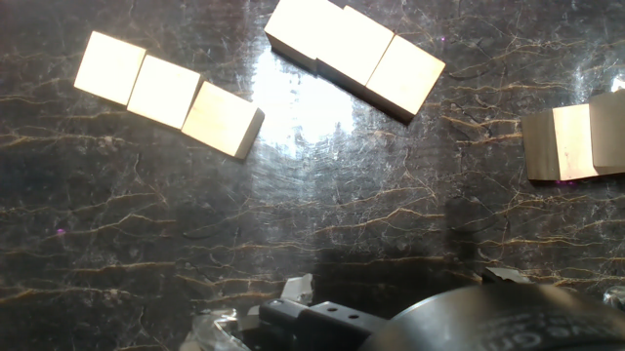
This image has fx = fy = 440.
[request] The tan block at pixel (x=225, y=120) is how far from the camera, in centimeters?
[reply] 37.7 centimeters
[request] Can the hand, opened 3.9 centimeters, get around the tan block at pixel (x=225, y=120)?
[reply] No
